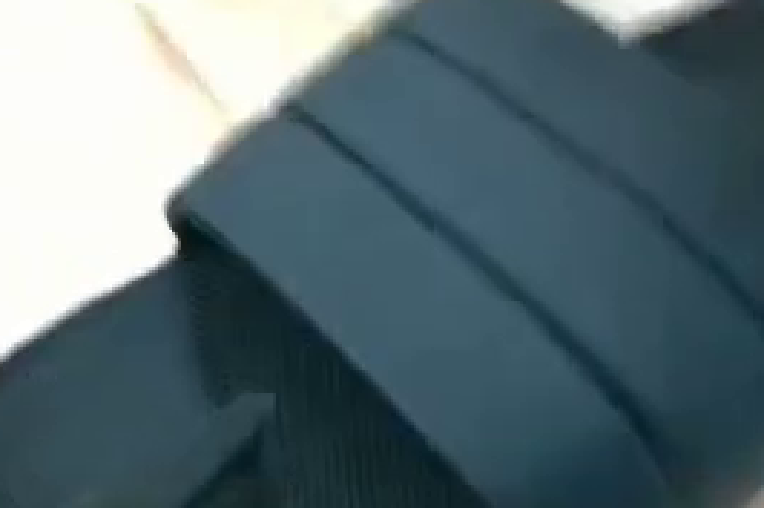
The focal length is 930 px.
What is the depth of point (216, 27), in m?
0.25
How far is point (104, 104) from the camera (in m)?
0.23
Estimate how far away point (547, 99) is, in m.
0.15
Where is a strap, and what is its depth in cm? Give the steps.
Pixel: (438, 337)
Edge pixels: (403, 412), (519, 305)
Span in pixels = sqrt((519 - 403)^2 + (412 - 305)^2) = 158 px
Physical span ≈ 2.3 cm
Distance = focal length * physical span / span in pixels = 930 * 2.3 / 158 = 13.5 cm
